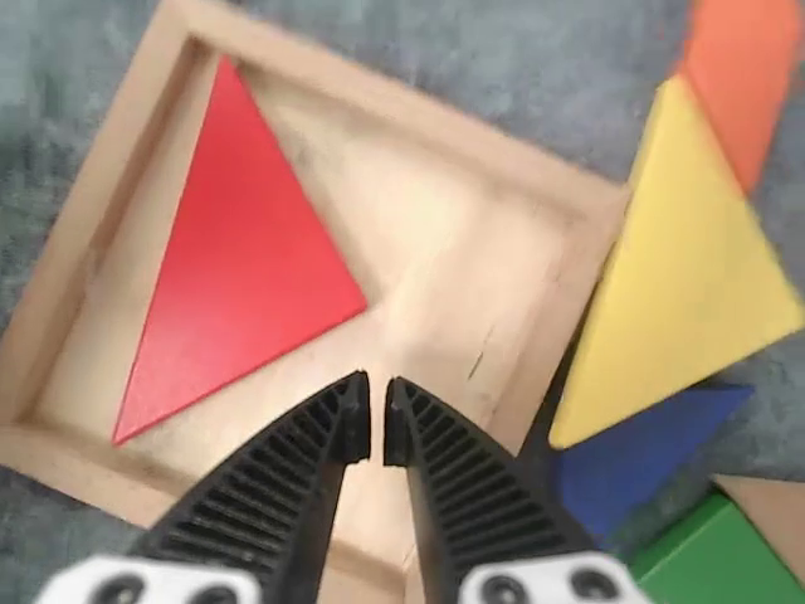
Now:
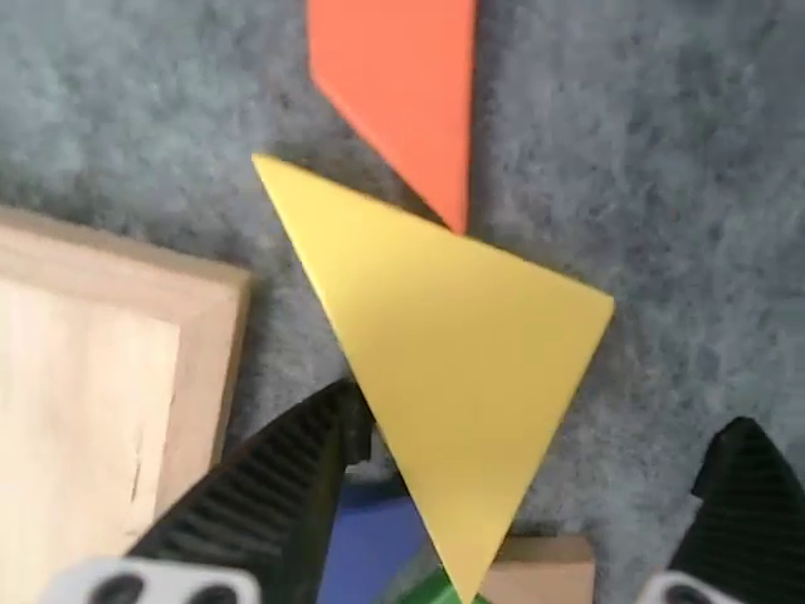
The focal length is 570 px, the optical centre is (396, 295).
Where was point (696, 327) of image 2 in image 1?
out of view
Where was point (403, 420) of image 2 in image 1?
[730, 318]
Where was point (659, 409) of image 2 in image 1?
out of view
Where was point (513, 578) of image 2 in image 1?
[780, 506]
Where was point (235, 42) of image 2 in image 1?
[638, 43]
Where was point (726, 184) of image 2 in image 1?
out of view
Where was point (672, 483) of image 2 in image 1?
out of view
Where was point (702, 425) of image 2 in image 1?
out of view
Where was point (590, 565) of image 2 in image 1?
out of view
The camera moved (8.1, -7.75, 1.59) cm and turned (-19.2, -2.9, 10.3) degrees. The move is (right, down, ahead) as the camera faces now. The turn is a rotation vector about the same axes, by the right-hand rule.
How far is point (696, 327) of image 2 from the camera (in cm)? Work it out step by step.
Match in image 1: out of view, so can't triangulate
Depth: about 11.8 cm
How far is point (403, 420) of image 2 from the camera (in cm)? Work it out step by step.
Match in image 1: (730, 318)
Lens distortion: small
With the camera's turn undone = (730, 318) rotated by (19.2, 2.9, -10.3) degrees = (774, 50)
Shift in x = 774 - 403 = 371 px
Pixels from centre = 774 - 396 = 378 px
Depth = (focal length * move right - pixels from centre * move ahead) / shift = (570 * 8.1 - 378 * 1.59) / 371 = (4617 - 601.02) / 371 = 4015.98 / 371 = 10.8 cm
